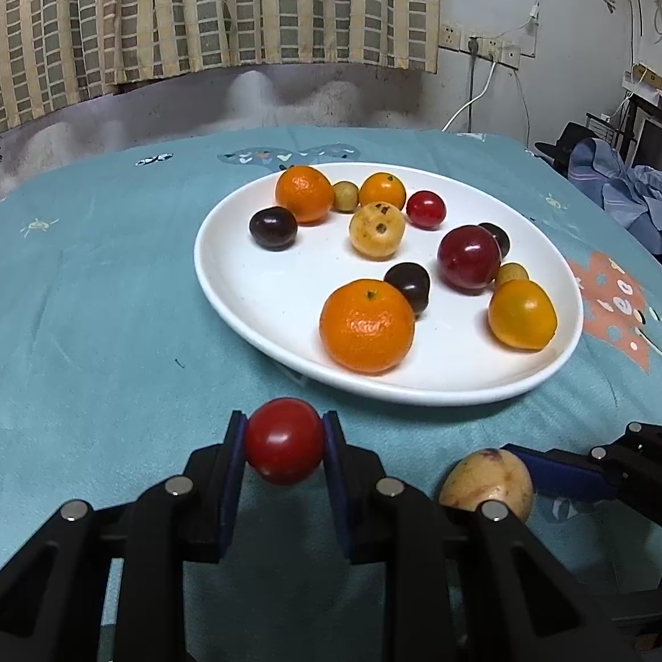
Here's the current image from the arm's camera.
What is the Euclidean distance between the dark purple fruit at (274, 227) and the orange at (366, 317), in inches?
Around 4.4 in.
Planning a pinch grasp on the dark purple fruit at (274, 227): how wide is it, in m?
Around 0.033 m.
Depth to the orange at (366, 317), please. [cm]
Around 14.7 cm.
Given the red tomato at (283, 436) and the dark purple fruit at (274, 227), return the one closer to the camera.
The red tomato.
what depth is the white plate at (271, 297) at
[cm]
Around 20.6 cm.
